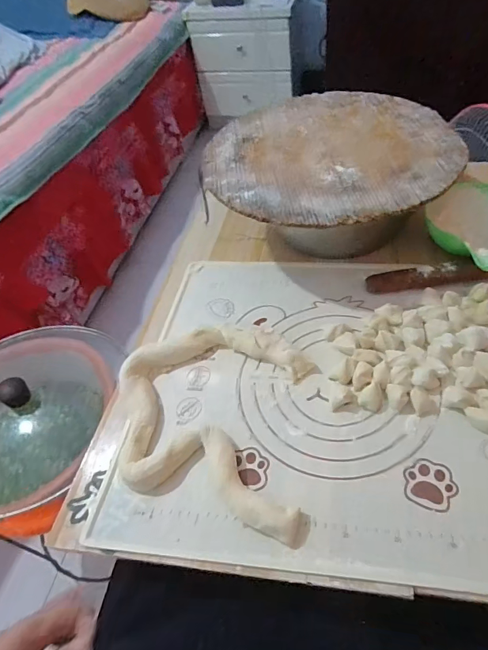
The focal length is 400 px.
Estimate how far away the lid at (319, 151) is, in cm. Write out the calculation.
Edge pixels: (201, 176), (463, 141)
Real size ≈ 37.9 cm
Size in the image = √((463 - 201)² + (176 - 141)²) = 264 px
Depth = focal length · real size / size in the image = 400 · 37.9 / 264 = 57.4 cm
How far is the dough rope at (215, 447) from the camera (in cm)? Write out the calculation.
Edge pixels: (258, 330), (258, 532)
Real size ≈ 22.6 cm
Size in the image = 532 - 330 = 202 px
Depth = focal length · real size / size in the image = 400 · 22.6 / 202 = 44.8 cm
